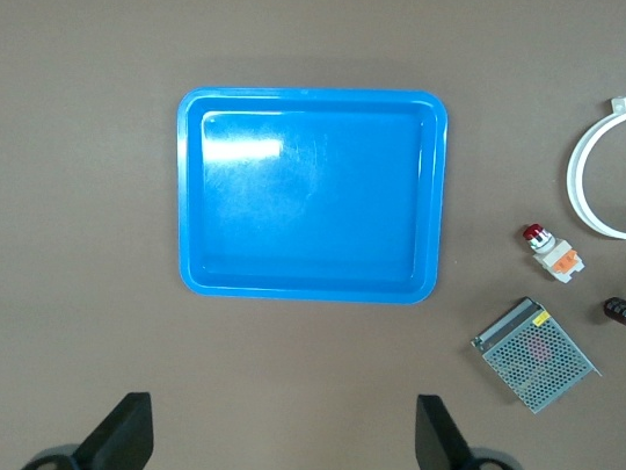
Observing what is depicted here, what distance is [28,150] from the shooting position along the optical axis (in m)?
0.602

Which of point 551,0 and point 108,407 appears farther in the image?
point 108,407

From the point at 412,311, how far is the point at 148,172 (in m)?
0.399

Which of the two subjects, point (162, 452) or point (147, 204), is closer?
point (147, 204)

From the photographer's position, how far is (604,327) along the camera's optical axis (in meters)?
0.597

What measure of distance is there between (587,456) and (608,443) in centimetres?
3.3

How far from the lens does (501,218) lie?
58.5 centimetres

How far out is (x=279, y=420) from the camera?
0.633 meters

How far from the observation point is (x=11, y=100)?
1.952 ft

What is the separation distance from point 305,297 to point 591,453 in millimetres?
463

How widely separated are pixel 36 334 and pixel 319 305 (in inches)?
16.08

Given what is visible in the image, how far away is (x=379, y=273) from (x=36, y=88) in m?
0.514

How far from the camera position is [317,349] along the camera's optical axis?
618 mm

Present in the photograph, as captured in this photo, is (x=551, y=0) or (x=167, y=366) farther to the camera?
(x=167, y=366)

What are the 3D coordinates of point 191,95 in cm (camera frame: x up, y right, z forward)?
(17.1, -14.9, 55.6)

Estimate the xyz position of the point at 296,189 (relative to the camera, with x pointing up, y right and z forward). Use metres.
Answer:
(0.059, -0.022, 0.592)

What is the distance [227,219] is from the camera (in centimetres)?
60.0

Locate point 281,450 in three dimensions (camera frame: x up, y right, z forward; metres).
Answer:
(-0.313, -0.046, 0.639)

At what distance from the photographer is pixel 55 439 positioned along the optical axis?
653 mm

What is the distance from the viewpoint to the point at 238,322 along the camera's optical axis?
61.8cm

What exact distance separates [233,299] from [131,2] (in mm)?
404
